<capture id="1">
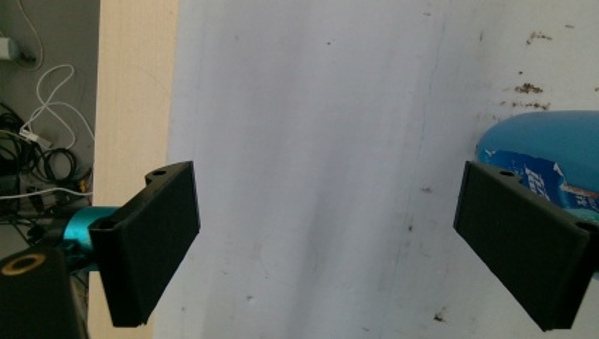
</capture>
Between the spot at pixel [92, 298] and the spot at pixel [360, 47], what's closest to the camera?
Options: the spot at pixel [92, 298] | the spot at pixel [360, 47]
the spot at pixel [360, 47]
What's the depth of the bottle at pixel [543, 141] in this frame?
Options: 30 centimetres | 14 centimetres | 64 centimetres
14 centimetres
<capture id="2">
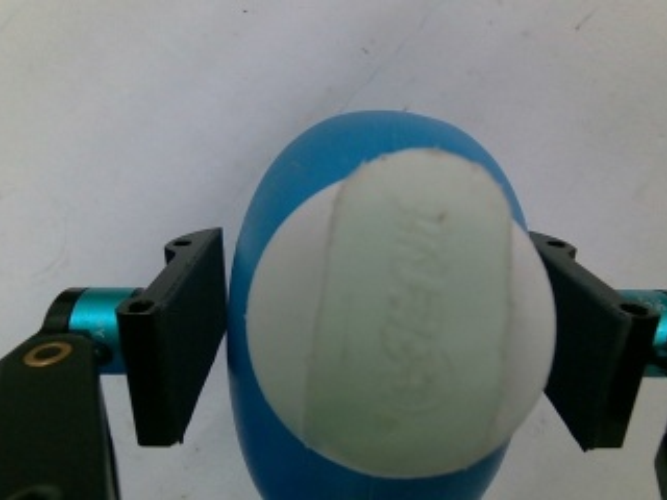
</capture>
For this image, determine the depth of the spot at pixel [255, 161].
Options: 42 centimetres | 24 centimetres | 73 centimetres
24 centimetres
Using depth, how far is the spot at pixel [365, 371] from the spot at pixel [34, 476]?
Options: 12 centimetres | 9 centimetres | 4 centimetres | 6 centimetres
4 centimetres
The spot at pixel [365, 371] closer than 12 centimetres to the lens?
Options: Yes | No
Yes
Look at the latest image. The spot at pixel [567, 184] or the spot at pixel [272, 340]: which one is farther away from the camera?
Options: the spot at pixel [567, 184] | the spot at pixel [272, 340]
the spot at pixel [567, 184]
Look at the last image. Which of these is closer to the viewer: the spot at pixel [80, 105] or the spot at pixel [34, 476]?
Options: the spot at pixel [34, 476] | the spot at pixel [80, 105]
the spot at pixel [34, 476]
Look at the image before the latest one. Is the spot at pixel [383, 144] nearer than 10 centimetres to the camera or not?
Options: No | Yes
No
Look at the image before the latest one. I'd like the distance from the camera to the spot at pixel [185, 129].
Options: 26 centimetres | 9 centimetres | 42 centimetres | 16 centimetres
26 centimetres
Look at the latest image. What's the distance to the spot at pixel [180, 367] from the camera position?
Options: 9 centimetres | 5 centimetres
9 centimetres
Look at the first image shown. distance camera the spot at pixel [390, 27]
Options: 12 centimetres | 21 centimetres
21 centimetres
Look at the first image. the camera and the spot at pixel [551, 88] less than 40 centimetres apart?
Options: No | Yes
Yes
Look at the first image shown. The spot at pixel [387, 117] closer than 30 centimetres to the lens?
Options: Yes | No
Yes
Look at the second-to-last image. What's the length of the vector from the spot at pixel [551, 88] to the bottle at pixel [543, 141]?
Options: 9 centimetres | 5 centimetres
9 centimetres
